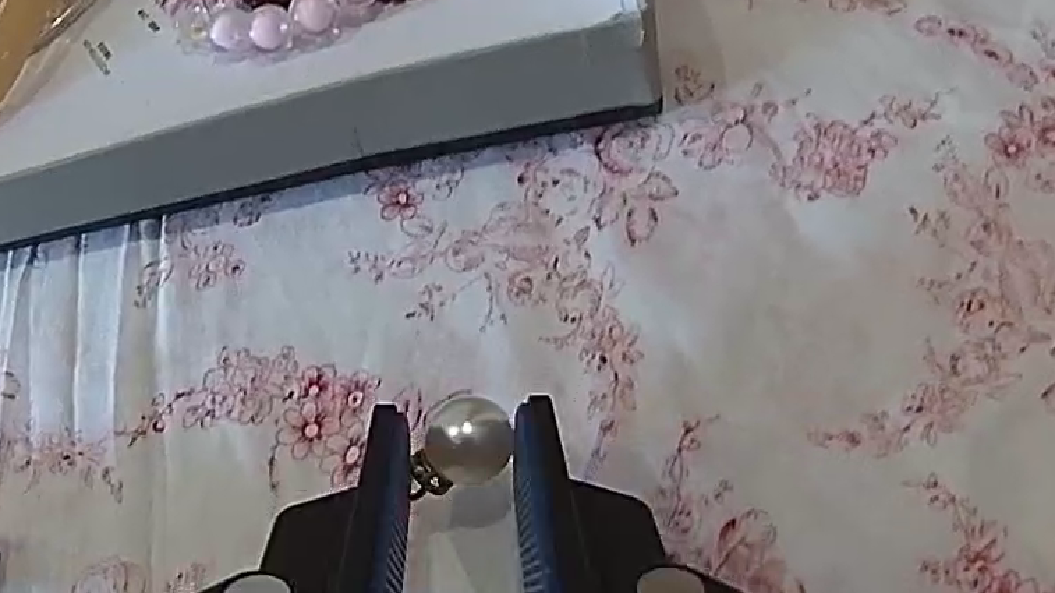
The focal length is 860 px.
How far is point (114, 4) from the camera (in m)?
0.276
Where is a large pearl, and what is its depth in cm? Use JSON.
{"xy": [467, 437], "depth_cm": 13.0}
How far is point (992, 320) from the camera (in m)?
0.129
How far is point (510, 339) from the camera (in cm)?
15.4
